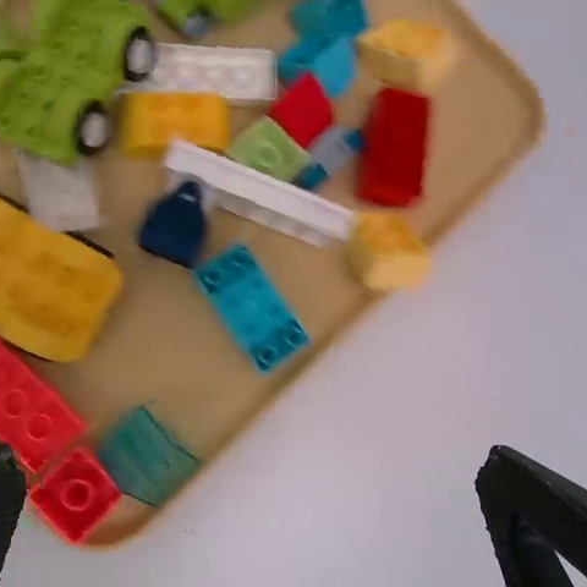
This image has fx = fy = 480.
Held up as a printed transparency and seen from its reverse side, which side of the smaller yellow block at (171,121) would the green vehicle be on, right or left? Right
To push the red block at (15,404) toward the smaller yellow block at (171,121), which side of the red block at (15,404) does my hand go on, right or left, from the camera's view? Left
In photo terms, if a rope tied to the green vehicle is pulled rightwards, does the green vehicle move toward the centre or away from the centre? Toward the centre
